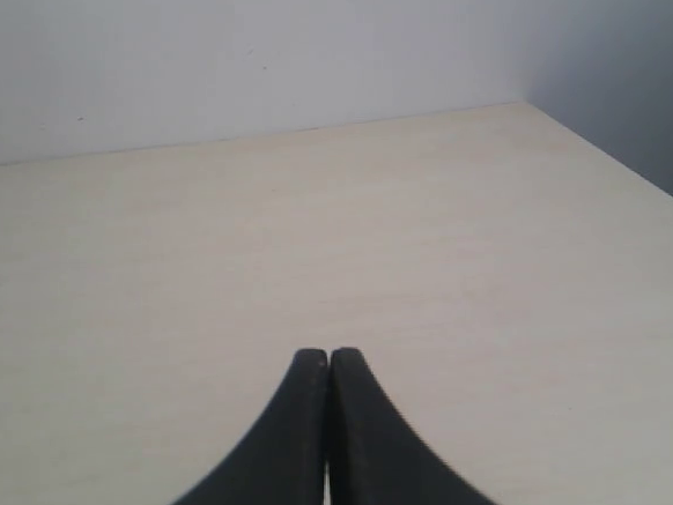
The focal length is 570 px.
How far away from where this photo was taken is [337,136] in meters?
0.67

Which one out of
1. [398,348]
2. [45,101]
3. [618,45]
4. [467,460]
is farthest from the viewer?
[618,45]

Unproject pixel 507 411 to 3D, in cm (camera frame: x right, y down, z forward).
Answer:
(9.8, 9.2, 33.6)

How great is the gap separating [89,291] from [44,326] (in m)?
0.04

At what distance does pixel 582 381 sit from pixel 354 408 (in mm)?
302

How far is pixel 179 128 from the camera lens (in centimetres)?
66.0

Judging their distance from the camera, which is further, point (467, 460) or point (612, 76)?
point (612, 76)

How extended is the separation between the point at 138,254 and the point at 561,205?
14.86 inches

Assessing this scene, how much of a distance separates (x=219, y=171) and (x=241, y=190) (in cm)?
5.3

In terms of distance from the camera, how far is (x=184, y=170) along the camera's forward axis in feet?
2.02

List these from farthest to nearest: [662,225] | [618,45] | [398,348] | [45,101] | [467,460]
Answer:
[618,45], [45,101], [662,225], [398,348], [467,460]

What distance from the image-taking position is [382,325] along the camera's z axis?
15.73 inches

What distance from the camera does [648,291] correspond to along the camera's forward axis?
1.374 feet

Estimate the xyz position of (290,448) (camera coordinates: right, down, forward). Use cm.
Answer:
(-0.6, 2.7, 8.0)

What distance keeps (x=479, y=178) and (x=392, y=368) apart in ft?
0.91

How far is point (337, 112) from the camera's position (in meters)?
0.69

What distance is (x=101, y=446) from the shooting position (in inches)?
12.89

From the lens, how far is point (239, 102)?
65.3 cm

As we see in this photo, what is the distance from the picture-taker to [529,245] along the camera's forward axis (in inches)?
18.60

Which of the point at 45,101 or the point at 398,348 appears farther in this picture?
the point at 45,101

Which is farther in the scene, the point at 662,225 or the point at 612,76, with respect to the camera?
the point at 612,76

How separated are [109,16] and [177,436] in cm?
44.4

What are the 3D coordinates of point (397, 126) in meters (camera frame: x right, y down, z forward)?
(0.074, -0.154, 0.692)
